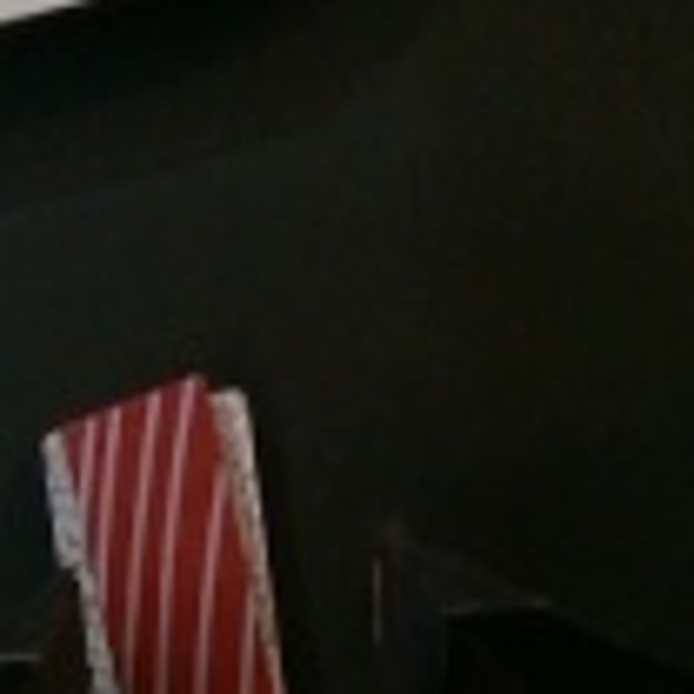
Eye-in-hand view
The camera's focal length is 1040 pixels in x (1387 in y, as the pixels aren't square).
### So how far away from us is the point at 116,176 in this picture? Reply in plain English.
193 millimeters or so.

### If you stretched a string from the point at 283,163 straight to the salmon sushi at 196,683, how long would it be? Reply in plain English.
Around 77 millimeters.

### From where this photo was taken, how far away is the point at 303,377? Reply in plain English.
The camera is 200 millimeters from the point at 303,377.

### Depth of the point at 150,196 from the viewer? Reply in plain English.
194 millimeters, roughly.

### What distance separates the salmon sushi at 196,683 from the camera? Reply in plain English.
About 165 millimeters.

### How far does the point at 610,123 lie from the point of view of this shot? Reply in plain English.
Roughly 216 millimeters.

